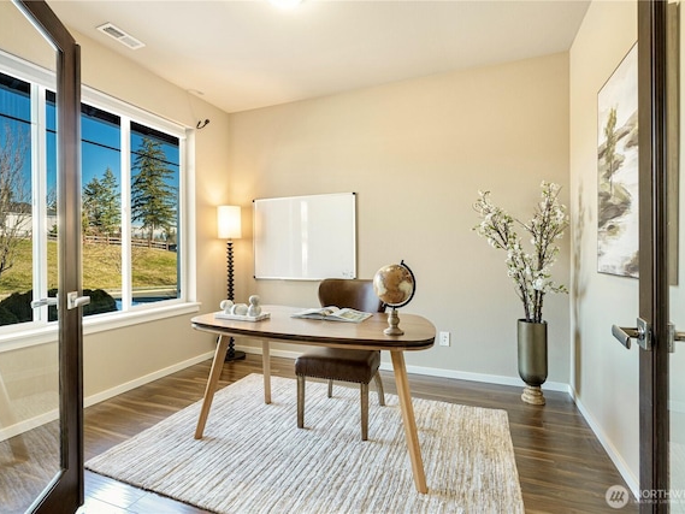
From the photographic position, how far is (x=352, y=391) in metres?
2.85

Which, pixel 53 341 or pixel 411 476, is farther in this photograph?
pixel 411 476

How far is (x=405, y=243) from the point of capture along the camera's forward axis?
3.34 metres

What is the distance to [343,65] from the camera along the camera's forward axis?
10.00ft

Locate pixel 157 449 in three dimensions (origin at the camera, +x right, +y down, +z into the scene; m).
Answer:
(-1.08, 1.12, 1.96)

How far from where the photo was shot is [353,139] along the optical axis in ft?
11.6

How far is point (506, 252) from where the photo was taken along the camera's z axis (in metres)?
3.05

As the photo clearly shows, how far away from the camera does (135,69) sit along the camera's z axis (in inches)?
116

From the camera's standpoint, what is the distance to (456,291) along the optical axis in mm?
3180

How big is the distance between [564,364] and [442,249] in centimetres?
135

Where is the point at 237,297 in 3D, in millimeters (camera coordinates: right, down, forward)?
(-1248, 487, 4042)

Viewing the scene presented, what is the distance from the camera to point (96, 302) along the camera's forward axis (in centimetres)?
278

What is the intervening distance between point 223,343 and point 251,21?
2222 millimetres

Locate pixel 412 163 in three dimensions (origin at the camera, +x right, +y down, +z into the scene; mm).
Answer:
(666, -900, 3318)

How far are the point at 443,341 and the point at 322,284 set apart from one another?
4.53 ft

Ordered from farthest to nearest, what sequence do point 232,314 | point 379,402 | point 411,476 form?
point 379,402, point 232,314, point 411,476

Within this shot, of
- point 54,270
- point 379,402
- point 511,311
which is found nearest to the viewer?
point 54,270

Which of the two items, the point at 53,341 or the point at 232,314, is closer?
the point at 53,341

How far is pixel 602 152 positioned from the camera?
6.77 ft

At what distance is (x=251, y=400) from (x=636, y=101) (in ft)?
9.60

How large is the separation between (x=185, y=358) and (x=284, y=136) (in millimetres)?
2593

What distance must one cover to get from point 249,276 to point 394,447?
8.49 feet

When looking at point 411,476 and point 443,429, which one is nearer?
point 411,476
